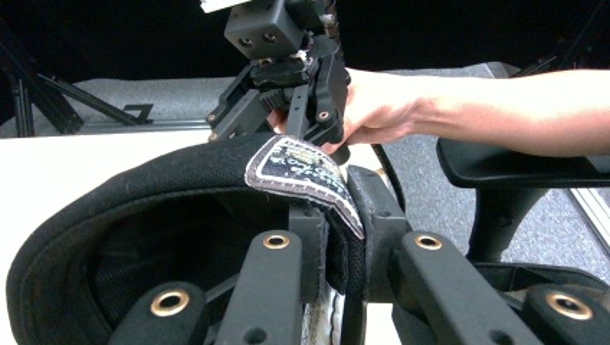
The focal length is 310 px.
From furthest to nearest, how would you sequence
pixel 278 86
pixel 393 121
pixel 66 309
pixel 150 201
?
1. pixel 393 121
2. pixel 278 86
3. pixel 66 309
4. pixel 150 201

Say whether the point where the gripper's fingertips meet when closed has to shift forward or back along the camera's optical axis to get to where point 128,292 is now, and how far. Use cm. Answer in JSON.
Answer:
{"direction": "forward", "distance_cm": 3.9}

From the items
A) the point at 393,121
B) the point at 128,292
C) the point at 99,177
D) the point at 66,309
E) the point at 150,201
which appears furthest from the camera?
the point at 99,177

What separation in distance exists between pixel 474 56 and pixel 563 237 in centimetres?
77.3

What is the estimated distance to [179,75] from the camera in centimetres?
138.2

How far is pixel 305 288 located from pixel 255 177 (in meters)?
0.033

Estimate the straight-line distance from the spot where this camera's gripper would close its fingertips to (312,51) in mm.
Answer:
134

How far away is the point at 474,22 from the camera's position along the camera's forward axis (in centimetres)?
116.8

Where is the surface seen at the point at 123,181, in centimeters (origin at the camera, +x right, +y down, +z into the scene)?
(-5.0, 0.2, 8.5)

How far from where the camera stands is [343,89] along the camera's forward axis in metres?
0.207

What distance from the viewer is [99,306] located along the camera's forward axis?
0.141m

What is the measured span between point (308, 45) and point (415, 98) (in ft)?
0.349

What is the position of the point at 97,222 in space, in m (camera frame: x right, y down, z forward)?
(-0.058, 0.014, 0.086)

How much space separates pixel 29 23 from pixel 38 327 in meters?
1.483

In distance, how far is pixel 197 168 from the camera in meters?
0.082

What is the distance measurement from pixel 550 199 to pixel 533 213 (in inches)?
4.36

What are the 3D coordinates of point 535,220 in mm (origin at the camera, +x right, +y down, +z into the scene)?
(831, 173, 1116)

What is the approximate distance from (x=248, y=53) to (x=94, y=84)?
68.93 inches

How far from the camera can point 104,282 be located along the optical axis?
14.1cm

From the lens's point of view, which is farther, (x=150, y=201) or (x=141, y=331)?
(x=150, y=201)

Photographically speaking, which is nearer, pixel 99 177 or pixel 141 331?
pixel 141 331

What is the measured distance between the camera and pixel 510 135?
0.986ft

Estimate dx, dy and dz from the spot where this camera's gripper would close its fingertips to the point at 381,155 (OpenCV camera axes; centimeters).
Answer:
(8.5, -2.8, 27.1)

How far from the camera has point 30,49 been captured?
3.903 feet

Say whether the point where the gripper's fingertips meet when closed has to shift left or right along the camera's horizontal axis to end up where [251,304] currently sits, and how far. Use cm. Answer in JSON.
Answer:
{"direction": "left", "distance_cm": 1.9}

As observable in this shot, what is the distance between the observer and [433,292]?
0.188 ft
